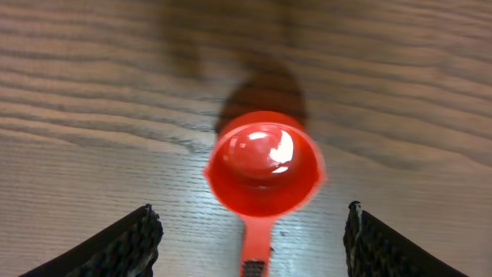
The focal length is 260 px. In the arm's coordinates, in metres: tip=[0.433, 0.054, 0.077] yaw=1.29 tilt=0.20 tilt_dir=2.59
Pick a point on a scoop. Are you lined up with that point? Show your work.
Scoop: pixel (265, 168)
Where the gripper would land: (247, 151)
Gap right in the image ≈ 0.012 m
Gap up in the image ≈ -0.012 m
Image right, in the arm's axes = (cos(yaw), sin(yaw)) = (cos(1.29), sin(1.29)) = (0.277, 0.961)
Image up, in the arm's axes = (-sin(yaw), cos(yaw)) = (-0.961, 0.277)
Move = gap right × image right + gap up × image up = 0.012 × (0.277, 0.961) + (-0.012) × (-0.961, 0.277) = (0.015, 0.008) m
Target = tip + move = (0.433, 0.054) + (0.015, 0.008) = (0.448, 0.062) m
Length of the move = √(0.015² + 0.008²) = 0.017 m
Lined up (within 0.02 m)? 0.017 < 0.02, so yes
